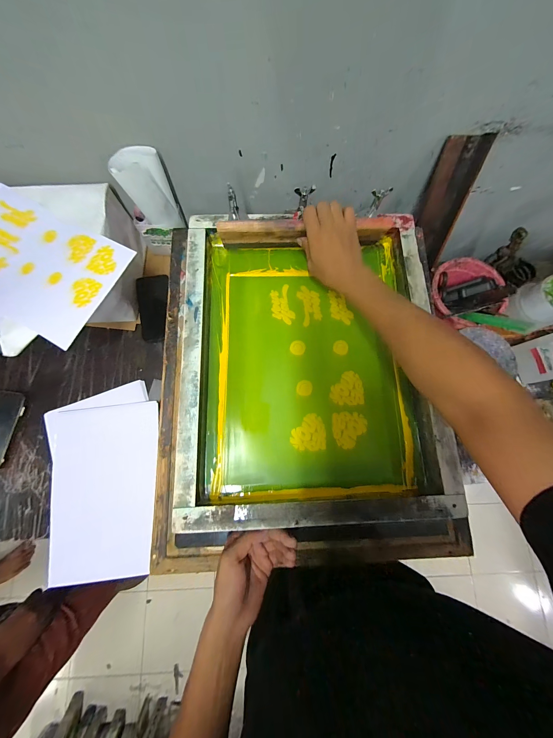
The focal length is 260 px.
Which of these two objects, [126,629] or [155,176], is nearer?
[155,176]

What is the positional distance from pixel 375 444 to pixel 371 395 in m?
0.080

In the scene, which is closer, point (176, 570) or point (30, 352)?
point (176, 570)

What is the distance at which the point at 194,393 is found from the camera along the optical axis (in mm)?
383

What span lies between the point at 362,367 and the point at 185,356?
11.65 inches

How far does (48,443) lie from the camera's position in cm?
56.1

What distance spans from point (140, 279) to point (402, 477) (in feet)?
2.284

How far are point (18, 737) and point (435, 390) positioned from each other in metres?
2.112

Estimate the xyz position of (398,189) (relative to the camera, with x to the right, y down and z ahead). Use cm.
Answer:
(27.1, -39.7, 56.8)

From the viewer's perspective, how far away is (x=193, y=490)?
35.2 cm

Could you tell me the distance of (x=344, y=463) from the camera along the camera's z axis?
1.332 feet

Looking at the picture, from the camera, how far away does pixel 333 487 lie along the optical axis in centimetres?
39.7

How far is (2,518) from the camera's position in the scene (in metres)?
0.527

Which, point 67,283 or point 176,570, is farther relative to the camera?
point 67,283

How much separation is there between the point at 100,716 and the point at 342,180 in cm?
206.2

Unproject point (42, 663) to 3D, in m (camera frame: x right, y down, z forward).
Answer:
(-0.491, 0.616, 0.537)

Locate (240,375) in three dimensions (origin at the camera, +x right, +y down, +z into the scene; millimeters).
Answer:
(-61, 11, 428)

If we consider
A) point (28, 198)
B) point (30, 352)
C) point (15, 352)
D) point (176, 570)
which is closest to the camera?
point (176, 570)

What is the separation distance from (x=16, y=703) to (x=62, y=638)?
96mm

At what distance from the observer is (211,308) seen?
1.518 feet

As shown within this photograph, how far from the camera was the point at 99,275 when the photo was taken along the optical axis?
480mm

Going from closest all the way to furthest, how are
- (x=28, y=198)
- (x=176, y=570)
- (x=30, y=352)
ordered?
(x=176, y=570)
(x=28, y=198)
(x=30, y=352)

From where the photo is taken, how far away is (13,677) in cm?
48.5
